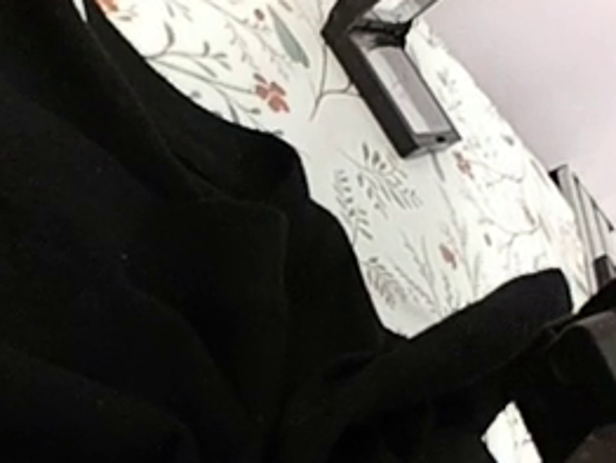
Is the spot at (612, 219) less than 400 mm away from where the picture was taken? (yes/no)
No
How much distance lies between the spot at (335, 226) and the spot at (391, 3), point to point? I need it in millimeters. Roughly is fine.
167 mm
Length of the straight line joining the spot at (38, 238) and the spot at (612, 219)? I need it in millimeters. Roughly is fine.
604 mm
